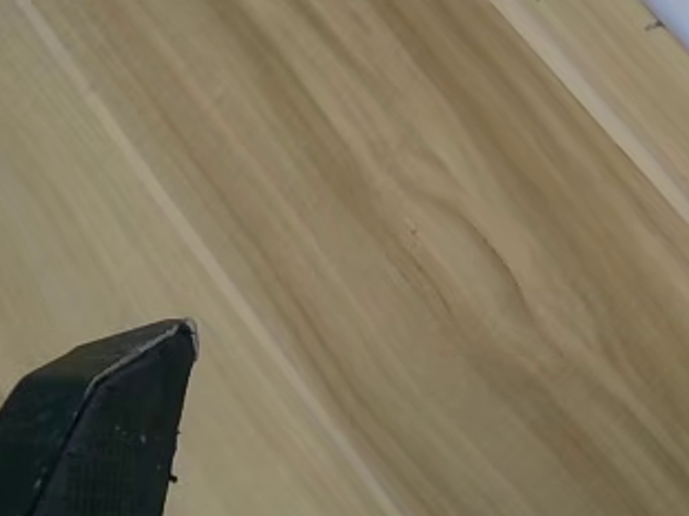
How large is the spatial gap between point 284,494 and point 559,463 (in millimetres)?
75

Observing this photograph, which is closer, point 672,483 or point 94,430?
point 94,430

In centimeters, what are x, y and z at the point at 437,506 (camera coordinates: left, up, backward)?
(-2.5, -6.5, -22.8)

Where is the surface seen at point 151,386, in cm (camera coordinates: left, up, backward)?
(2.0, -1.3, -9.2)

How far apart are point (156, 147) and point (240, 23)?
5.2 centimetres

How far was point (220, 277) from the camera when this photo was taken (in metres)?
0.248

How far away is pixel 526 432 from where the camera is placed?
237 millimetres

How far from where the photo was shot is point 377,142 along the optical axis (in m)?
0.269

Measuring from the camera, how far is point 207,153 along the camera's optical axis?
262mm

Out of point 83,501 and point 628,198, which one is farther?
point 628,198

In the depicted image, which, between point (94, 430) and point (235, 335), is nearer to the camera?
point (94, 430)

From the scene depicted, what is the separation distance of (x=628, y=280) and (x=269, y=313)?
0.109m

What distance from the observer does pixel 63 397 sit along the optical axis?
0.076 meters

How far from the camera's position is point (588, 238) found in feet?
0.861

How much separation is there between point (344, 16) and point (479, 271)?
9.9cm

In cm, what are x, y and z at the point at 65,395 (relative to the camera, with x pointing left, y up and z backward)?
(2.4, -1.2, -7.7)

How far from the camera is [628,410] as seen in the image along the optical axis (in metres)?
0.242

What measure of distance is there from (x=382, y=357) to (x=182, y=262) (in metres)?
0.062

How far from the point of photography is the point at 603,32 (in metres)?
0.296

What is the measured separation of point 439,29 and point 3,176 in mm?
144

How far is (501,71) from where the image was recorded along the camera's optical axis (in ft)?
0.933
